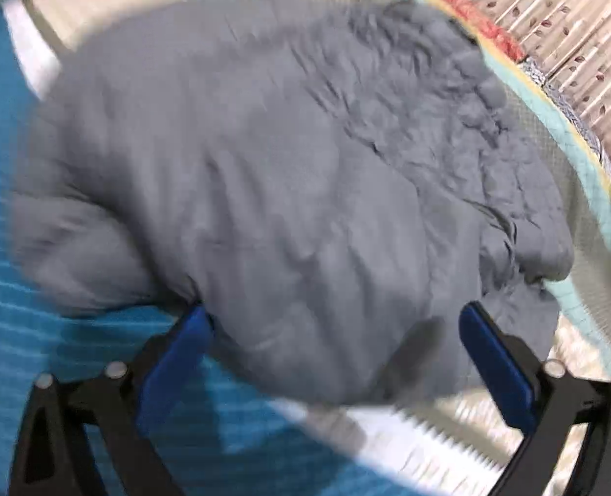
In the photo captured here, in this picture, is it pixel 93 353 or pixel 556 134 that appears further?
pixel 556 134

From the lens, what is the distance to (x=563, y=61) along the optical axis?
0.68m

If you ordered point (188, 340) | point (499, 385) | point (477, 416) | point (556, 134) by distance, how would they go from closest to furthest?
point (499, 385)
point (188, 340)
point (477, 416)
point (556, 134)

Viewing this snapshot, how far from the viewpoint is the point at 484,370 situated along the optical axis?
8.1 cm

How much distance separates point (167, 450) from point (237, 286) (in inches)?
3.41

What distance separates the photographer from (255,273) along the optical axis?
0.11m

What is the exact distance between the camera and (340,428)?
0.452ft

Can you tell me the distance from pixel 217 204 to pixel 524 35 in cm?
132.6

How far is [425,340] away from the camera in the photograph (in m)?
0.13

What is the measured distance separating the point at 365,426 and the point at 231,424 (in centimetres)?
7.2

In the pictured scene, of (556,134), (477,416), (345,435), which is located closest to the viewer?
(345,435)

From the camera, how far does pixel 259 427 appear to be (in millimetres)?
127

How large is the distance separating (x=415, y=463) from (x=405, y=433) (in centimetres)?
2.2

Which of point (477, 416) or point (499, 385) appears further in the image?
point (477, 416)

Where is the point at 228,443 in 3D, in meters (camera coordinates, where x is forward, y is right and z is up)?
(0.117, -0.038, -0.092)

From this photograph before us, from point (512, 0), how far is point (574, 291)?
1.10 metres

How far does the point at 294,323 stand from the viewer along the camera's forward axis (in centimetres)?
12.1

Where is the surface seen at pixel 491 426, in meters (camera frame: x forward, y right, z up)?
(0.167, 0.137, -0.140)

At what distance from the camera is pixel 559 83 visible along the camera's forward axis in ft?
2.46

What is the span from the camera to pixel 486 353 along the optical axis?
3.18 inches

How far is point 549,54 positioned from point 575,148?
77.7 centimetres

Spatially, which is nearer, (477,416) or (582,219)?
(477,416)

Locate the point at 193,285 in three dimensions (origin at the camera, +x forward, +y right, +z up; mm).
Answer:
(115, -45, -15)
